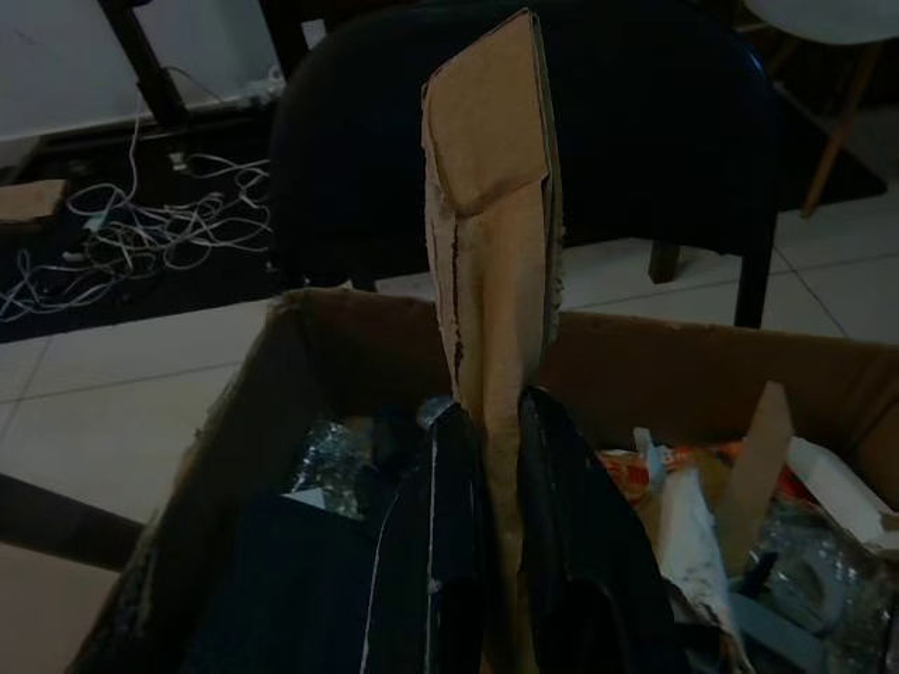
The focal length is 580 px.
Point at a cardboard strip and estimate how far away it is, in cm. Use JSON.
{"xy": [493, 169], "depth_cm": 12.7}
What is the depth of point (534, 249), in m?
0.11
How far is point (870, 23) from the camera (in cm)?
104.8
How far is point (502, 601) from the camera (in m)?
0.08
